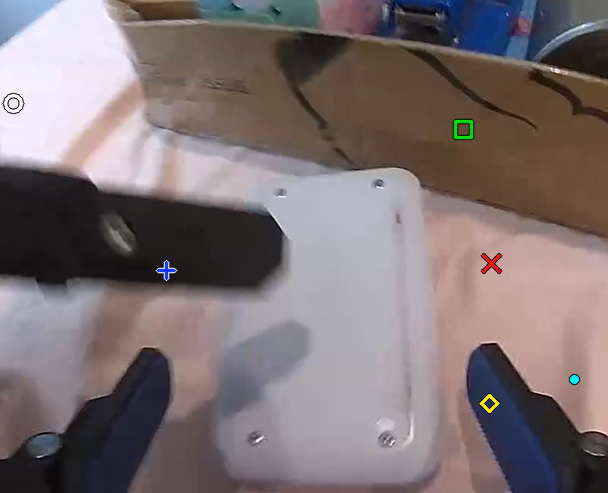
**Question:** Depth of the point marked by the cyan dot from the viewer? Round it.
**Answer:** 0.12m

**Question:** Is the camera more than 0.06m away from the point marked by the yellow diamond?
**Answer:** Yes

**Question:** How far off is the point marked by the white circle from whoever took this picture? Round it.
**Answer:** 0.38m

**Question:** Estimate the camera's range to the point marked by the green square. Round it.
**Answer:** 0.15m

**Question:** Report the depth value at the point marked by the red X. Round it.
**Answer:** 0.15m

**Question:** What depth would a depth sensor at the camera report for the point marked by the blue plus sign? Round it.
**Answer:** 0.09m

